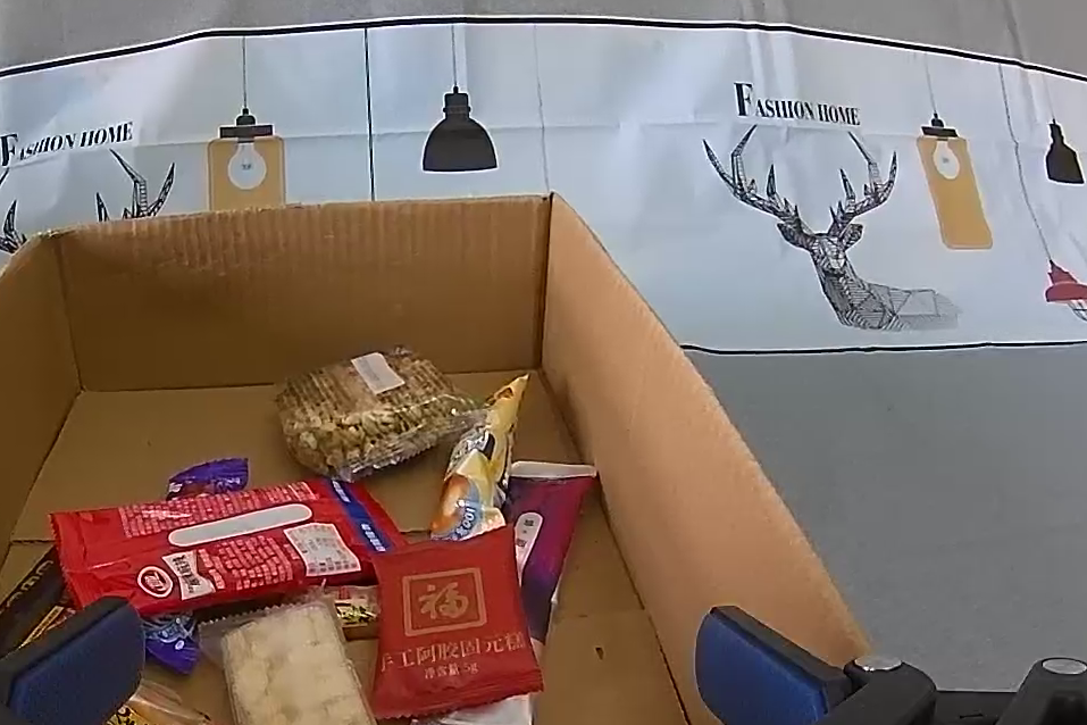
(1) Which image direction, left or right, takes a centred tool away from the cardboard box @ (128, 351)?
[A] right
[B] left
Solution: A
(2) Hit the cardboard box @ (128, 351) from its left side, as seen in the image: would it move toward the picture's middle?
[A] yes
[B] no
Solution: A
